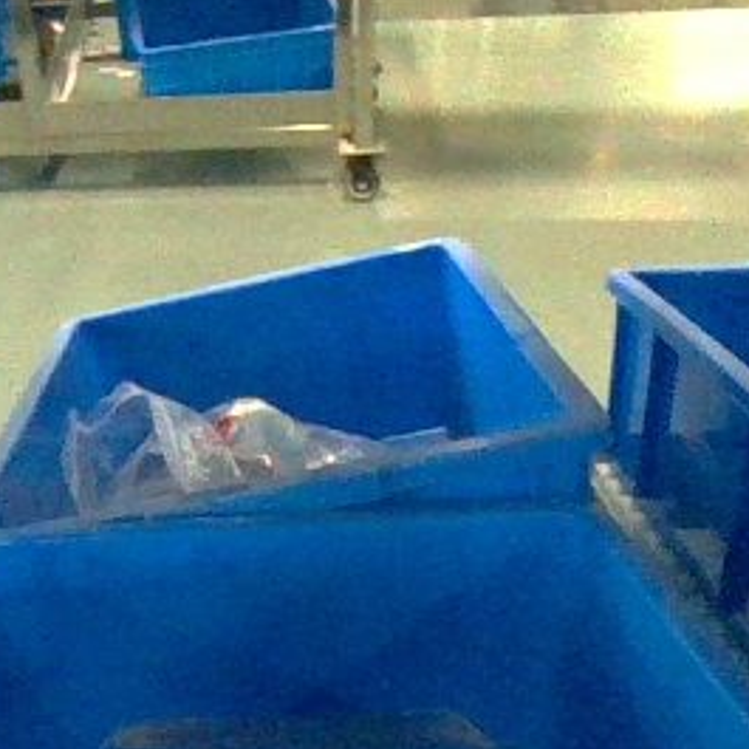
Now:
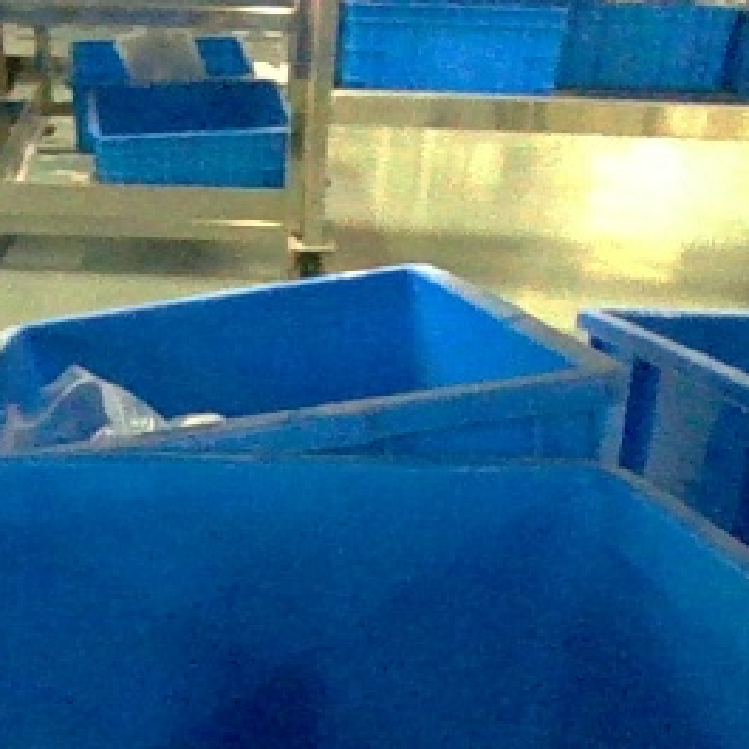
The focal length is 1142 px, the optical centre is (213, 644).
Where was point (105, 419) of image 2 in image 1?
[155, 431]
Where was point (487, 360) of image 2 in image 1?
[502, 369]
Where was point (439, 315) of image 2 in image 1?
[466, 308]
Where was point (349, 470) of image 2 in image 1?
[365, 526]
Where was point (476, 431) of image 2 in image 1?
[478, 478]
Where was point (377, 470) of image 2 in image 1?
[389, 525]
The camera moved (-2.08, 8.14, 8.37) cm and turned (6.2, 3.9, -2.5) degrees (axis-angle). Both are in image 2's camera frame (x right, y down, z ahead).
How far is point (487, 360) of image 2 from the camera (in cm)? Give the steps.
Match in image 1: (502, 369)
Lens distortion: small
With the camera's turn undone = (502, 369) rotated by (-6.2, -3.9, 2.5) degrees = (424, 511)
Parallax in y = 511 − 360 = 151 px
Pixels from centre = 511 − 644 = -133 px
Depth = (focal length × move down − pixels from centre × move ahead) / parallax = (1142 × 8.14 − (-133) × 8.37) / 151 = (9295.88 − (-1113.21)) / 151 = 10409.09 / 151 = 68.9 cm
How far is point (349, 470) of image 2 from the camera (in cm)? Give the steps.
Match in image 1: (365, 526)
Lens distortion: small
With the camera's turn undone = (365, 526) rotated by (-6.2, -3.9, 2.5) degrees = (288, 655)
Parallax in y = 655 − 470 = 185 px
Pixels from centre = 655 − 644 = 11 px
Depth = (focal length × move down − pixels from centre × move ahead) / parallax = (1142 × 8.14 − 11 × 8.37) / 185 = (9295.88 − 92.07) / 185 = 9203.81 / 185 = 49.8 cm
